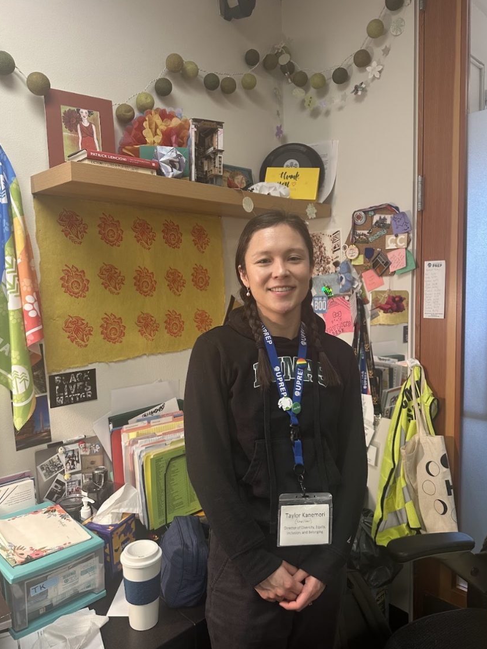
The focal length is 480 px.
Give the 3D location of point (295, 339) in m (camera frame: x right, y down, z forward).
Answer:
(0.13, 0.04, 1.20)

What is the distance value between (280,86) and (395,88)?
61 cm

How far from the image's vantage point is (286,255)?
113cm

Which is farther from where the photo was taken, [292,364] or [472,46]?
[472,46]

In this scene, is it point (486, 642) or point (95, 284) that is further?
point (95, 284)

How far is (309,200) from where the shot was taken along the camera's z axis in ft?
6.62

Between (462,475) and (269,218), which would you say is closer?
(269,218)

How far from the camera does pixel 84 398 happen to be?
1646mm

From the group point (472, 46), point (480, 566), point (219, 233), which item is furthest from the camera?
point (219, 233)

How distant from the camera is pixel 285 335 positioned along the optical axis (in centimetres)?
119

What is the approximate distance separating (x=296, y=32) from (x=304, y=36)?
61 millimetres

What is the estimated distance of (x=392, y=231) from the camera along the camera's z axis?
6.12ft

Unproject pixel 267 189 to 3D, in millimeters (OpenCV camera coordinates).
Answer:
(96, -542, 1936)

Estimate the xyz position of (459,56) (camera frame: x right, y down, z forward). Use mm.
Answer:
(742, -920, 1653)

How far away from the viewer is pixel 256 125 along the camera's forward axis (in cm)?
216

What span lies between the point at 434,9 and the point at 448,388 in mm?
1348

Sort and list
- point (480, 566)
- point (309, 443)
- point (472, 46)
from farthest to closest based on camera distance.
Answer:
point (472, 46)
point (480, 566)
point (309, 443)

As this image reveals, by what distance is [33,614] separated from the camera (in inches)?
47.2

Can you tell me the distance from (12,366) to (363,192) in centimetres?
145

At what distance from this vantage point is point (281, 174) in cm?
208

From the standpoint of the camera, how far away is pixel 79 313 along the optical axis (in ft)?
5.33

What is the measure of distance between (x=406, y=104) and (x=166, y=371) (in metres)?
1.36

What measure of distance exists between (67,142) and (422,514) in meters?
1.74
